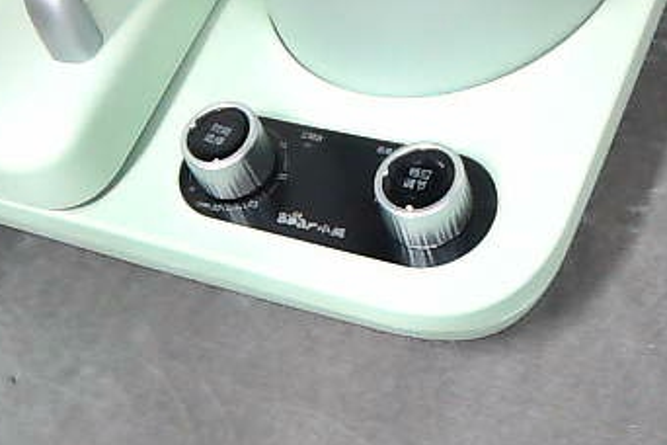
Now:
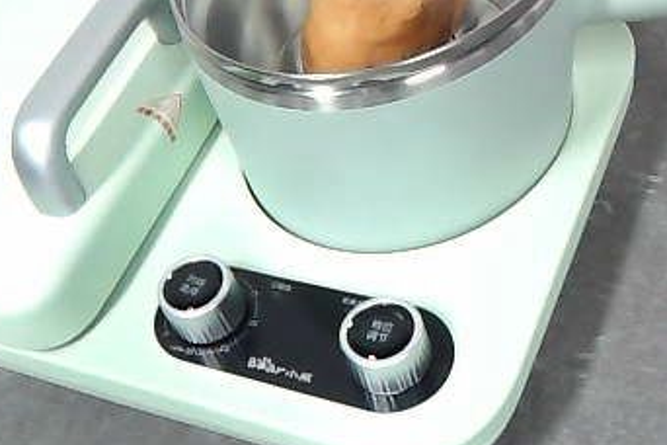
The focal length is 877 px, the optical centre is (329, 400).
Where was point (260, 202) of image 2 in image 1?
[287, 45]
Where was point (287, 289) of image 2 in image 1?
[318, 139]
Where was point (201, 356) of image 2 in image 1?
[229, 212]
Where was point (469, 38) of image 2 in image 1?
out of view
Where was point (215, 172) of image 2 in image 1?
[240, 13]
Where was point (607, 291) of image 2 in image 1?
[664, 139]
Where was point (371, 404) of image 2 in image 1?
[407, 260]
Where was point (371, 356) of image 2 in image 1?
[408, 206]
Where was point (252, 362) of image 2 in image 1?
[282, 217]
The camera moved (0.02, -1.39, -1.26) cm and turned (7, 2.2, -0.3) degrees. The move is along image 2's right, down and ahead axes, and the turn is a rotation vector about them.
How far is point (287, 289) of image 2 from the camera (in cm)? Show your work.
Same point in image 1: (318, 139)
Lens distortion: small
Corrected for the turn = (318, 139) rotated by (-7, -2.2, 0.3) degrees = (286, 252)
Parallax in y = 252 - 289 = -37 px
Pixels from centre = 252 - 400 = -148 px
Depth = (focal length * move down - pixels from centre * move ahead) / parallax = (877 * (-1.39) - (-148) * (-1.26)) / (-37) = (-1219.03 - 186.48) / (-37) = -1405.51 / (-37) = 38.0 cm
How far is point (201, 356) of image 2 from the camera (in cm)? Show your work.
Same point in image 1: (229, 212)
Lens distortion: small
Corrected for the turn = (229, 212) rotated by (-7, -2.2, 0.3) degrees = (198, 320)
Parallax in y = 320 - 356 = -36 px
Pixels from centre = 320 - 400 = -80 px
Depth = (focal length * move down - pixels from centre * move ahead) / parallax = (877 * (-1.39) - (-80) * (-1.26)) / (-36) = (-1219.03 - 100.8) / (-36) = -1319.83 / (-36) = 36.7 cm
